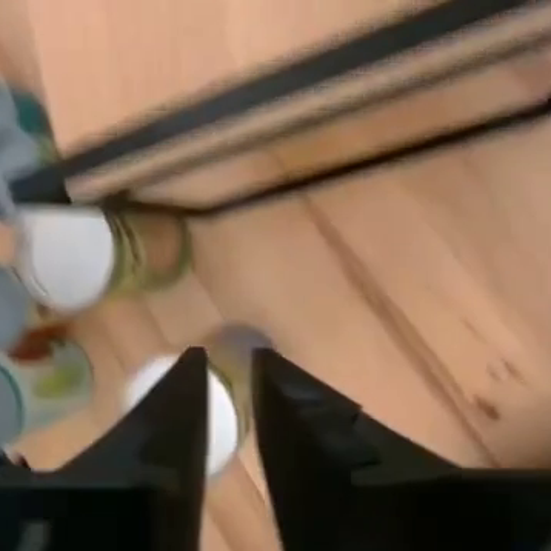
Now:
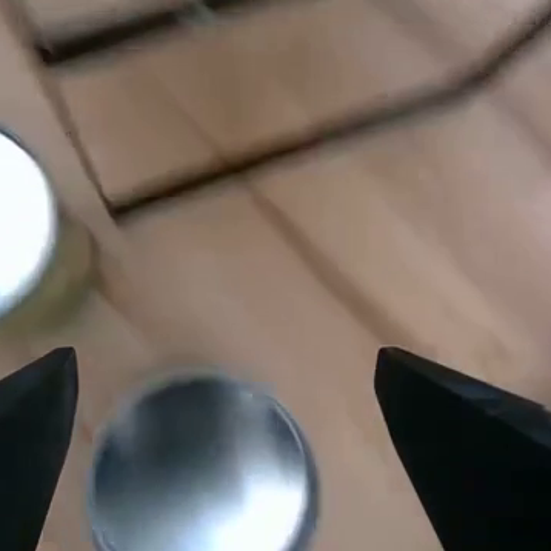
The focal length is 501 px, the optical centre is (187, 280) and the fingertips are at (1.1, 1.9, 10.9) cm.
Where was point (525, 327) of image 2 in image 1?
[548, 354]
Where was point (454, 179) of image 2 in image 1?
[506, 203]
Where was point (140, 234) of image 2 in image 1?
[219, 230]
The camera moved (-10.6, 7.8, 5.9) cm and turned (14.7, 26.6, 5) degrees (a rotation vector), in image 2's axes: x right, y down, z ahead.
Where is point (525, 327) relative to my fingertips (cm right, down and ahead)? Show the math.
Same point in image 1: (548, 354)
Lens distortion: small
With the camera's turn undone = (548, 354) rotated by (-14.7, -26.6, -5) degrees = (287, 448)
Shift in x = 287 − 525 = -238 px
Pixels from centre = 287 − 187 = 100 px
Depth = (focal length × move right − pixels from centre × move ahead) / shift = (501 × (-10.6) − 100 × 5.9) / (-238) = (-5310.6 − 590) / (-238) = -5900.6 / (-238) = 24.8 cm
Right of the camera ≈ 17.0 cm
Down from the camera ≈ 2.3 cm
From the fingertips = (right, down, depth) − fingertips = (17.0, 2.3, 24.8) − (1.1, 1.9, 10.9) = (15.9, 0.4, 13.9) cm
Would closing now pinch that exact spot? no
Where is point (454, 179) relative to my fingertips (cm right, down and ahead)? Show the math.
Same point in image 1: (506, 203)
Lens distortion: small
With the camera's turn undone = (506, 203) rotated by (-14.7, -26.6, -5) degrees = (235, 322)
Shift in x = 235 − 454 = -219 px
Pixels from centre = 235 − 187 = 48 px
Depth = (focal length × move right − pixels from centre × move ahead) / shift = (501 × (-10.6) − 48 × 5.9) / (-219) = (-5310.6 − 283.2) / (-219) = -5593.8 / (-219) = 25.5 cm
Right of the camera = (x − centre x) × depth / focal length = (454 − 187) × 25.5 / 501 = 13.6 cm
Down from the camera = (y − centre y) × depth / focal length = (179 − 280) × 25.5 / 501 = -5.1 cm
From the fingertips = (right, down, depth) − fingertips = (13.6, -5.1, 25.5) − (1.1, 1.9, 10.9) = (12.5, -7.0, 14.6) cm
Would closing now pinch that exact spot? no
